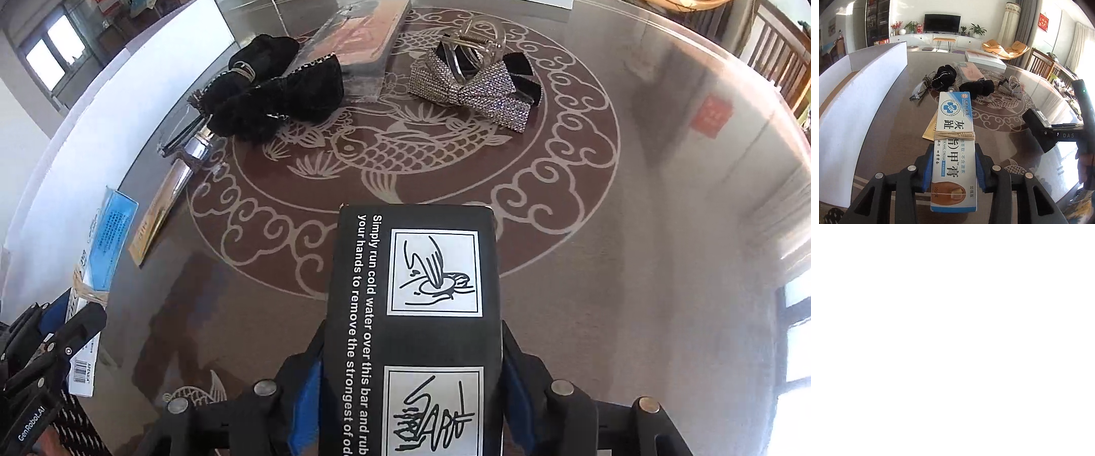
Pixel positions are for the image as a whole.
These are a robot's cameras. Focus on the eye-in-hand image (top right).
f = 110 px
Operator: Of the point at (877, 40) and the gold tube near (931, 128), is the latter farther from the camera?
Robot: no
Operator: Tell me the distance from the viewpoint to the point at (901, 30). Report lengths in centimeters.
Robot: 207.8 centimeters
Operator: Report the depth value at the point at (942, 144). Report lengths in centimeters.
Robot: 10.8 centimeters
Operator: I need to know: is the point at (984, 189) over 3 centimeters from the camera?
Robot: yes
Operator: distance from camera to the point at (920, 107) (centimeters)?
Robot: 24.0 centimeters
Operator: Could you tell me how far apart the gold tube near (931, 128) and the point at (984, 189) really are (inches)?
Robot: 6.1 inches
